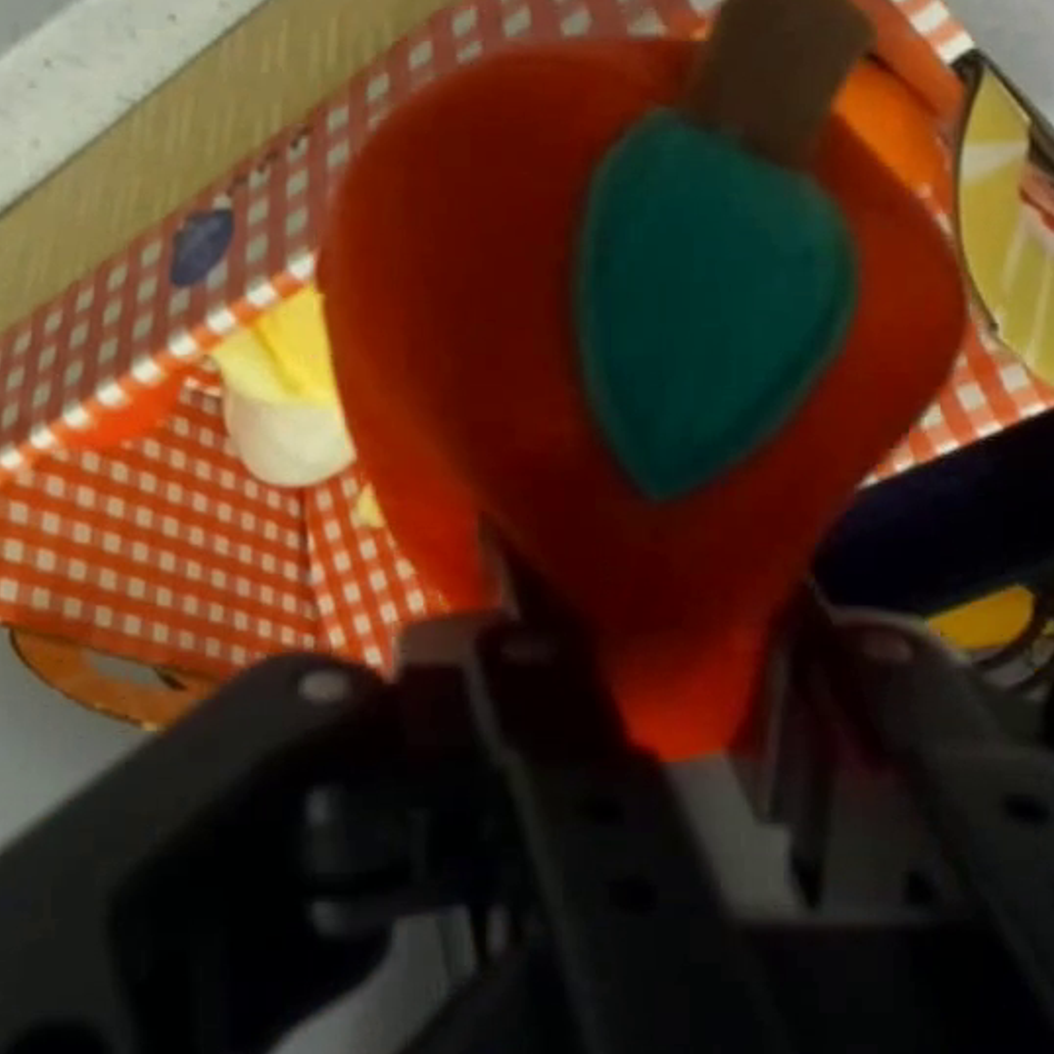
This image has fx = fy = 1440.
The range from the camera to the red plush toy is 6in.
The true width of the red plush toy is 3in.
